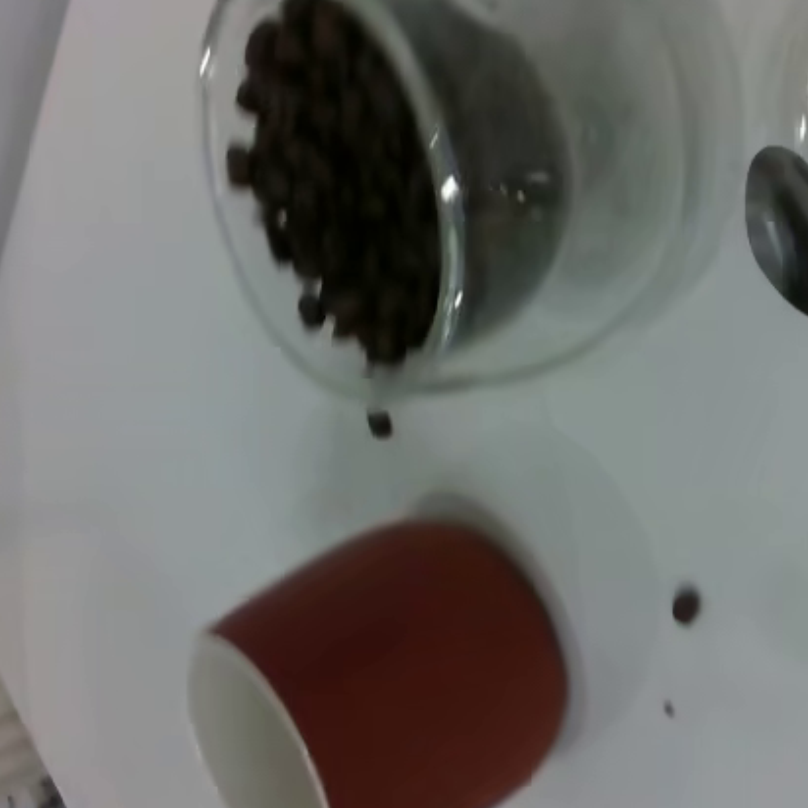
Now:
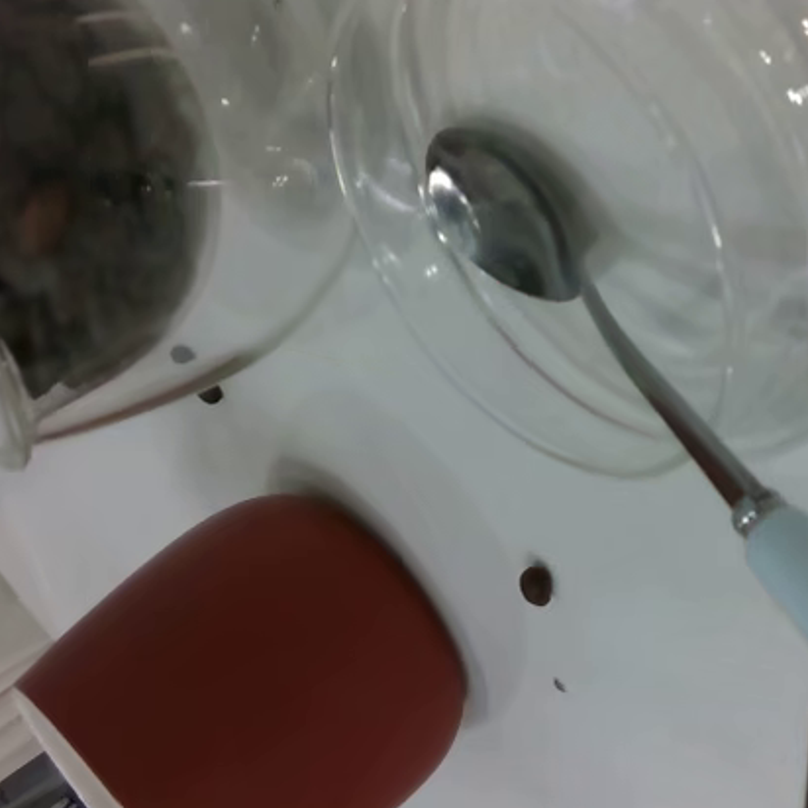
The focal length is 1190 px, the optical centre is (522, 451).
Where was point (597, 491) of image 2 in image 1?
[773, 523]
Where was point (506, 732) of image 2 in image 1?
[590, 758]
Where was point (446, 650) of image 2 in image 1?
[560, 671]
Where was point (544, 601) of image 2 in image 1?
[689, 618]
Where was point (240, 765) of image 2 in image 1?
[400, 724]
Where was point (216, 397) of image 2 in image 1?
[382, 434]
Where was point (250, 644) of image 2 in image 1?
[420, 625]
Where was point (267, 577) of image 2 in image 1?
[434, 577]
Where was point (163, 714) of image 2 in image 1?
[349, 667]
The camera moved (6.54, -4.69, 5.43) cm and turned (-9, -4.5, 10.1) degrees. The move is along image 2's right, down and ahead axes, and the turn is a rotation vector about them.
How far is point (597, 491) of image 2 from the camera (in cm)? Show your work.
Match in image 1: (773, 523)
Lens distortion: small
Without the rotation = (773, 523) rotated by (9, 4.5, -10.1) degrees = (866, 281)
Disparity in x = 866 - 597 = 269 px
Pixels from centre = 866 - 522 = 344 px
Depth = (focal length × move right - pixels from centre × move ahead) / disparity = (1190 × 6.54 - 344 × 5.43) / 269 = (7782.6 - 1867.92) / 269 = 5914.68 / 269 = 22.0 cm
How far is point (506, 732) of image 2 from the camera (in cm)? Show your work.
Match in image 1: (590, 758)
Lens distortion: small
Without the rotation = (590, 758) rotated by (9, 4.5, -10.1) degrees = (717, 543)
Disparity in x = 717 - 506 = 211 px
Pixels from centre = 717 - 522 = 195 px
Depth = (focal length × move right - pixels from centre × move ahead) / disparity = (1190 × 6.54 - 195 × 5.43) / 211 = (7782.6 - 1058.85) / 211 = 6723.75 / 211 = 31.9 cm
